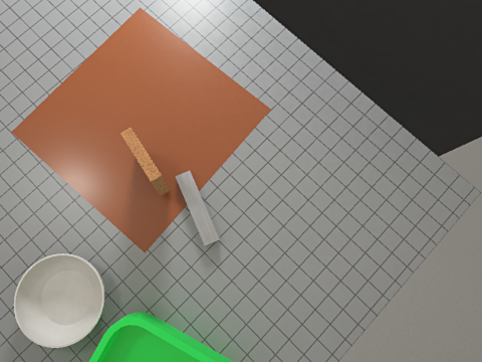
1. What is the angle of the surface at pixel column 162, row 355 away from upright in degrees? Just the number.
90
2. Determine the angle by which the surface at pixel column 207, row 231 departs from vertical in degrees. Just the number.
90
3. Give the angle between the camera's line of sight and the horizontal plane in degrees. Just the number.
76
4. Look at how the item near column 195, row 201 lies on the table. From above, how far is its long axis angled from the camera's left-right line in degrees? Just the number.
66
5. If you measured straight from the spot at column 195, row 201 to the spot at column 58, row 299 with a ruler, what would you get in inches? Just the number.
8.2
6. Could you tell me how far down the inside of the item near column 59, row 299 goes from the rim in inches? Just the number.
1.0
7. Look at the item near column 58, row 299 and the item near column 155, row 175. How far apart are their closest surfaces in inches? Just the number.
4.7
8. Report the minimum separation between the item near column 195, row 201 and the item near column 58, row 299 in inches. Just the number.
5.1
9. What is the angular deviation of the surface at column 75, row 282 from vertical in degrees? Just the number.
90
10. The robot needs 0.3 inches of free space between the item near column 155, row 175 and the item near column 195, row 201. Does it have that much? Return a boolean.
True
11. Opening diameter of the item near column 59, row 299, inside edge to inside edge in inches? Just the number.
4.0
